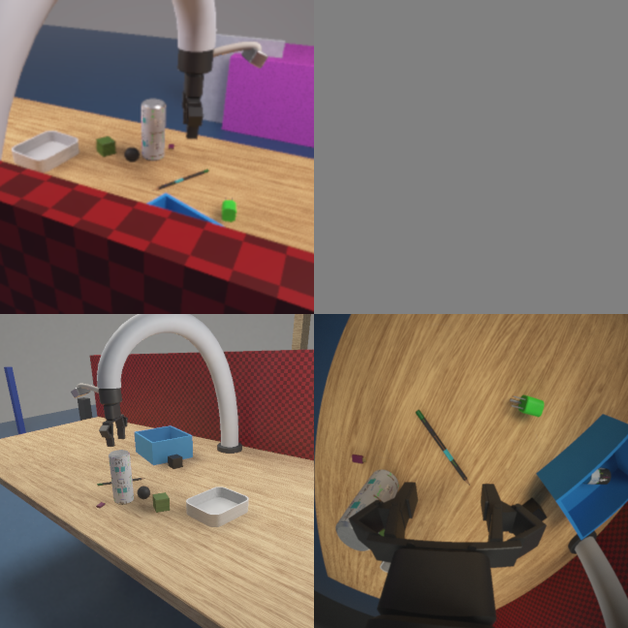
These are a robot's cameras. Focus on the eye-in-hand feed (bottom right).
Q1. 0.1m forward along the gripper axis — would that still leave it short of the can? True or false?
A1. False

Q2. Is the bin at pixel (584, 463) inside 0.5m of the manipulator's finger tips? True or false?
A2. True

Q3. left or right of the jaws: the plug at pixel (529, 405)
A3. Right

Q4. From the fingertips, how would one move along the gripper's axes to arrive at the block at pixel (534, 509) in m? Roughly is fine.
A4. Right 0.14m, down 0.11m, forward 0.10m

